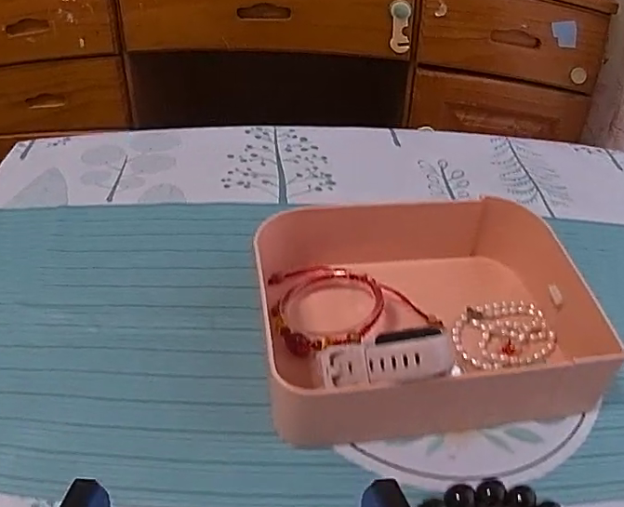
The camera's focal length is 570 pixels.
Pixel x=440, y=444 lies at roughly 0.264 metres from the camera.
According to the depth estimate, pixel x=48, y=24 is 0.879 metres from the camera.
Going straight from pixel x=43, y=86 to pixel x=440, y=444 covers 0.988 metres.
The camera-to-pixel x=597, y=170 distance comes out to 0.486 metres.
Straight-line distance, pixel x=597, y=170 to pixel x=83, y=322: 0.452 metres.
